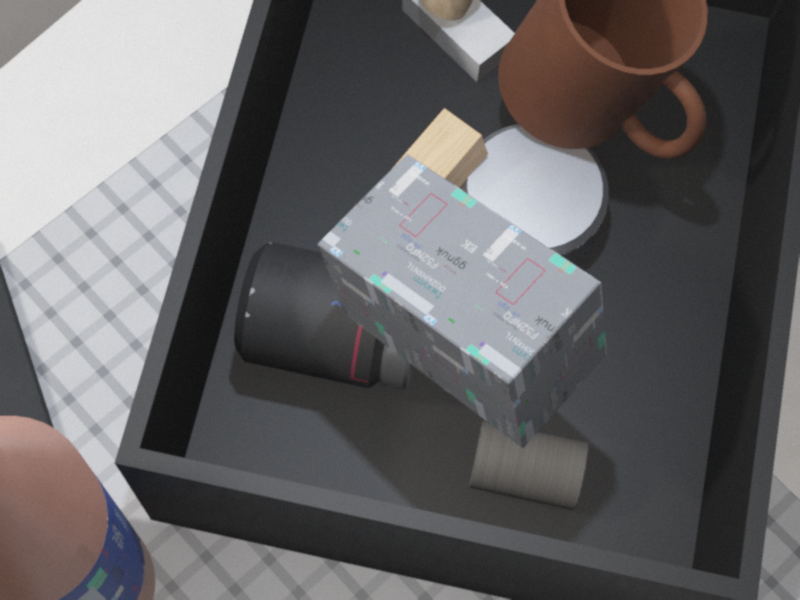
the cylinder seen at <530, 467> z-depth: 29.2 inches.
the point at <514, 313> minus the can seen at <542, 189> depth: -6.4 inches.
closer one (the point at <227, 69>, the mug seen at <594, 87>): The mug seen at <594, 87>.
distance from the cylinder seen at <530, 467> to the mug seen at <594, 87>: 7.9 inches.
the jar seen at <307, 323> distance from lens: 29.1 inches.
